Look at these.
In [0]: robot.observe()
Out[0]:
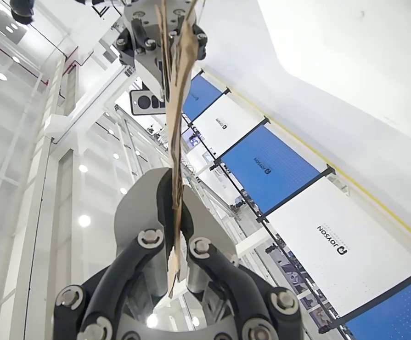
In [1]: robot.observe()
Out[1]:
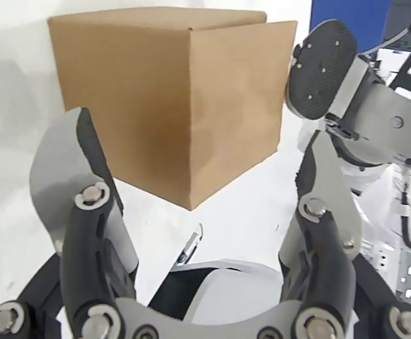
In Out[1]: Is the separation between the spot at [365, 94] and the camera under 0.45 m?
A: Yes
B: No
A

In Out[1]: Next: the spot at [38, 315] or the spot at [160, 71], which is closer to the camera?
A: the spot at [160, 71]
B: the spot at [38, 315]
B

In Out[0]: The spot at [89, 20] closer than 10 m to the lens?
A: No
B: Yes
B

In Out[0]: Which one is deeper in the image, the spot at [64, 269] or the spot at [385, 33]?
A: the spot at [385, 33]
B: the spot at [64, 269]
B

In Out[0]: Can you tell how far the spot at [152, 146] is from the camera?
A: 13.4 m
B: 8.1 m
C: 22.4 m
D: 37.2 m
B

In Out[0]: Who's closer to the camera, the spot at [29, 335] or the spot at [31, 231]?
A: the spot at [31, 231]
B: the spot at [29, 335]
B

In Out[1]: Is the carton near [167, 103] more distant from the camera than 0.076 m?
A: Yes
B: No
A

